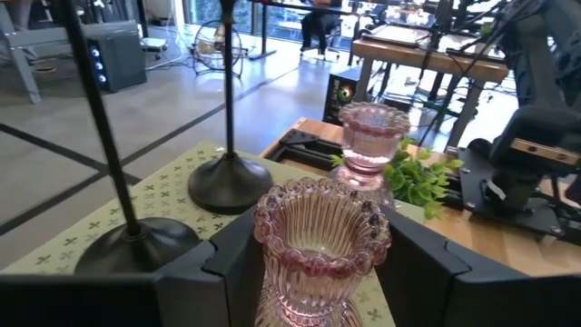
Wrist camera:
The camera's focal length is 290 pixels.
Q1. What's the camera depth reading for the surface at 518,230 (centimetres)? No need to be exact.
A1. 43

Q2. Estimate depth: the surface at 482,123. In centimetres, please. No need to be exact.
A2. 272

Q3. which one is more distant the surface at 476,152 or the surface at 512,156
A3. surface at 476,152

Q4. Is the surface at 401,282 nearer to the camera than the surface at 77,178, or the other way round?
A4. surface at 401,282

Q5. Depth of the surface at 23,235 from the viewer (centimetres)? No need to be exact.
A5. 141

